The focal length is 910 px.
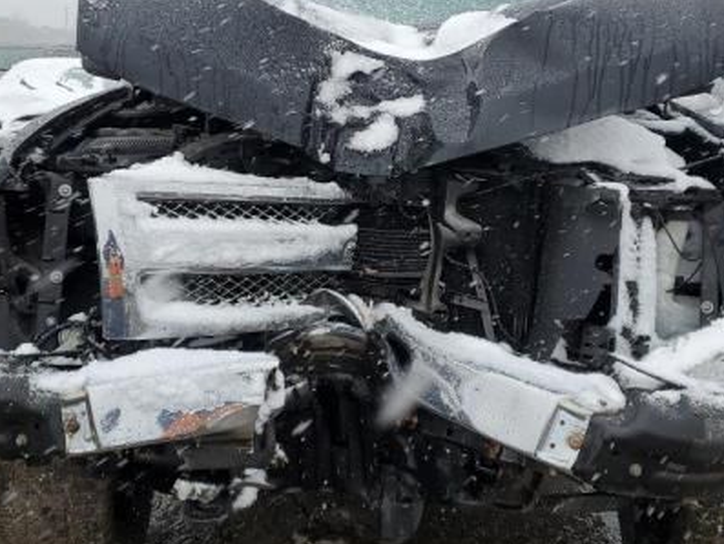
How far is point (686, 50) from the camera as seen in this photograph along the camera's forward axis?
217 centimetres

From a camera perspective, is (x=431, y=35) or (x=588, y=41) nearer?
(x=588, y=41)

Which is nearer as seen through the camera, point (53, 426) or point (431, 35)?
point (53, 426)

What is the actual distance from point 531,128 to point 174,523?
1832 millimetres

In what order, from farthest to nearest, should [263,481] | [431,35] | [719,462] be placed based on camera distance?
[431,35], [263,481], [719,462]

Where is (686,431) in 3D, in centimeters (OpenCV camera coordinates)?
(67, 33, 183)

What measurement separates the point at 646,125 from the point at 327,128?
119cm

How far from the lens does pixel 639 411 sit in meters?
1.83

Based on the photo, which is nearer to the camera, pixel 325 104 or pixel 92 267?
pixel 325 104

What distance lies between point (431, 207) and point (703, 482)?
0.92 meters

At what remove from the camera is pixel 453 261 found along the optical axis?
237 cm

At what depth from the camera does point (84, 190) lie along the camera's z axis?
7.92 ft

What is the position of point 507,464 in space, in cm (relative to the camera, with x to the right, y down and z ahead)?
(33, 44, 206)

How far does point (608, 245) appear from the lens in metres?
2.19

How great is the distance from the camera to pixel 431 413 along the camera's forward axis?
2056 millimetres

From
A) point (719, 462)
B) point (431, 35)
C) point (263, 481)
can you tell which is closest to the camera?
point (719, 462)

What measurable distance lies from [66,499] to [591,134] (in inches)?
66.3

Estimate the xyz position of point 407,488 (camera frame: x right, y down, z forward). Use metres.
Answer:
(0.11, 0.53, 2.23)

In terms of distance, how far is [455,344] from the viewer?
2.03 m

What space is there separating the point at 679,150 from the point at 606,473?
1.22m

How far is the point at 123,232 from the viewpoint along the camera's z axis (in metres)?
2.09

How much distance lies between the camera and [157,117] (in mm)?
2806

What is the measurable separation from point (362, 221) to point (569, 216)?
533 millimetres
